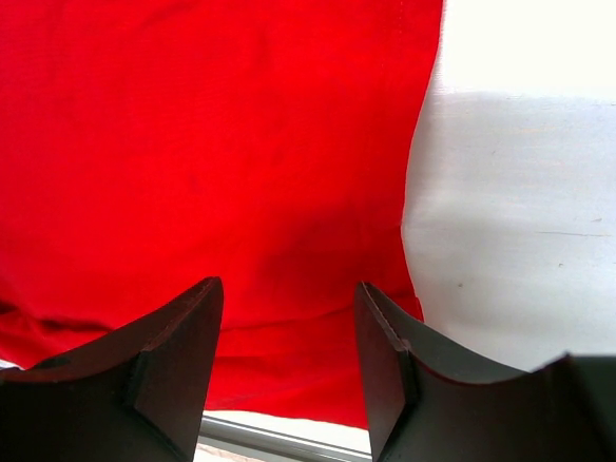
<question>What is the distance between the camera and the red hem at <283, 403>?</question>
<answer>Roughly 250 mm from the viewpoint.</answer>
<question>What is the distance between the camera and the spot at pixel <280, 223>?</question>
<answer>Roughly 201 mm from the viewpoint.</answer>
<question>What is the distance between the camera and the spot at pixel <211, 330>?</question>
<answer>Roughly 136 mm from the viewpoint.</answer>
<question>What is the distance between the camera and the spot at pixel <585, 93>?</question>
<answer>Roughly 143 mm from the viewpoint.</answer>
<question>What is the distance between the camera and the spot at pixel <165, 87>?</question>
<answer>Roughly 189 mm from the viewpoint.</answer>
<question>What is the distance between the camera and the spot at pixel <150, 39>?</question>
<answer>Roughly 181 mm from the viewpoint.</answer>
